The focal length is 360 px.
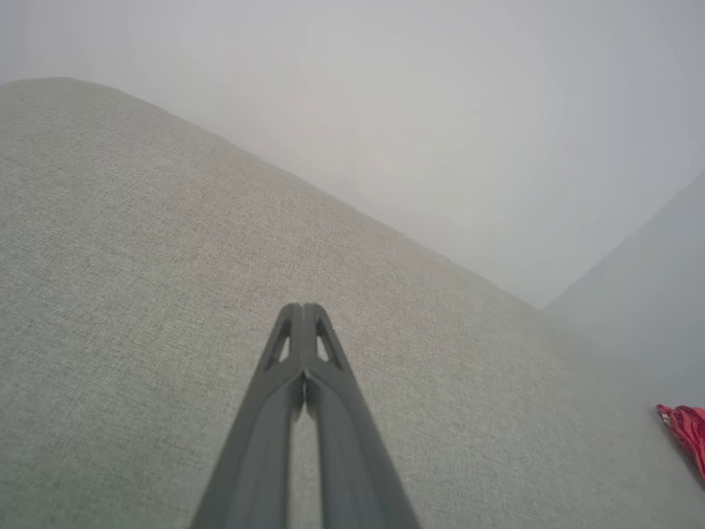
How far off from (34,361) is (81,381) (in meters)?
0.024

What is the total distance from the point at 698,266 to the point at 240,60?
1.022 metres

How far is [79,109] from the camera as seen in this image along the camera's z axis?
34.0 cm

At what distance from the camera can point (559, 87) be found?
63.1 centimetres

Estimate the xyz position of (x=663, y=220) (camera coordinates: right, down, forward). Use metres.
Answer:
(0.617, -0.086, 0.769)

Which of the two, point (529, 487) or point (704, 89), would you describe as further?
point (704, 89)

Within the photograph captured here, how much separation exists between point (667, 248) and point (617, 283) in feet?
0.372

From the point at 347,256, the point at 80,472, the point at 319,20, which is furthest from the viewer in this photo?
the point at 319,20

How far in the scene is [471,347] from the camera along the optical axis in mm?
358

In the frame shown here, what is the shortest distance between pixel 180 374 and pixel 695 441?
1.946ft

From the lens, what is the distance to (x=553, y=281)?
84.6 cm

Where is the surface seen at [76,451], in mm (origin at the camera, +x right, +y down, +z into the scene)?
(-121, 83, 139)

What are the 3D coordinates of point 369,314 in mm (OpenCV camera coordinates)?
(14, 43, 310)

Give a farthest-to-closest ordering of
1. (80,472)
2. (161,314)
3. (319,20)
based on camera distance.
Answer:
(319,20) > (161,314) > (80,472)

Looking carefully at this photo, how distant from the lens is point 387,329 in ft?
1.009

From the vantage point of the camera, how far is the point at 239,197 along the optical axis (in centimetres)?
34.9

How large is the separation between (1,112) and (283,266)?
28.7 cm

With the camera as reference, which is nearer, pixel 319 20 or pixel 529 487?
pixel 529 487

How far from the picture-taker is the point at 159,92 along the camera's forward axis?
0.605 metres

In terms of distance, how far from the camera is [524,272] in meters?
0.833

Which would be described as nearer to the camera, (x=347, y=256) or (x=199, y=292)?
(x=199, y=292)

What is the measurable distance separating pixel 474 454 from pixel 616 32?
2.178 feet

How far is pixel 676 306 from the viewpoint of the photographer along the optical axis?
0.889m
